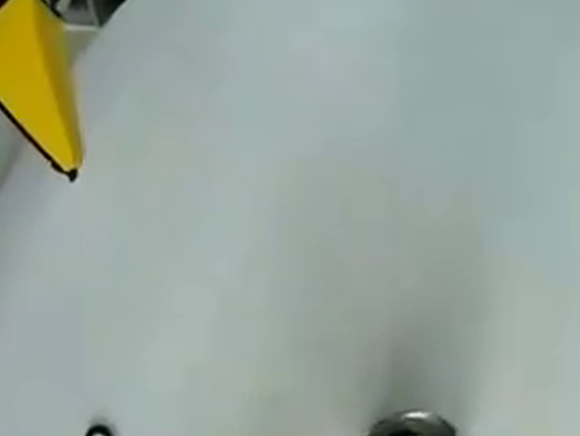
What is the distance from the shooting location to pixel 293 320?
0.514ft

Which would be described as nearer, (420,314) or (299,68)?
(420,314)

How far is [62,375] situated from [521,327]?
18.7 centimetres

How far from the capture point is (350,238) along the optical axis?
0.165 m

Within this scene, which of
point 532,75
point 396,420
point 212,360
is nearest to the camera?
point 396,420

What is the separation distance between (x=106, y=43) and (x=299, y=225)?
0.179m

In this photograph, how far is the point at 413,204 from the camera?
0.542 ft

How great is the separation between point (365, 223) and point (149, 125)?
0.115m

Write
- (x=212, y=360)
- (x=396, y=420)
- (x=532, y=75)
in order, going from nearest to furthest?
(x=396, y=420) < (x=212, y=360) < (x=532, y=75)

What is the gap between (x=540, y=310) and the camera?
0.141 metres

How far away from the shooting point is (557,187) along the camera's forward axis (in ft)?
0.518

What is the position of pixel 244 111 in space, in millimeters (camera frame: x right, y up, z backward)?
(-22, 48, -197)

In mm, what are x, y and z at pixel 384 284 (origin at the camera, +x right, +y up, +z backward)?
(33, -23, -155)

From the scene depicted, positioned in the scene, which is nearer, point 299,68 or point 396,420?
point 396,420

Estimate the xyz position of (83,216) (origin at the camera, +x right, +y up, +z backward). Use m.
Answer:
(-0.097, 0.006, -0.195)

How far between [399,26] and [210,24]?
0.098 m

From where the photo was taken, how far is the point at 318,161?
0.590 feet

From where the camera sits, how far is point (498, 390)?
13.3cm

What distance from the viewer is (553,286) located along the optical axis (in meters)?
0.143

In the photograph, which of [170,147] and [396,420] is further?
[170,147]

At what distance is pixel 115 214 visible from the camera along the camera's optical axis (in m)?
0.191

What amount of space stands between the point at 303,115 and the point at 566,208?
114 mm
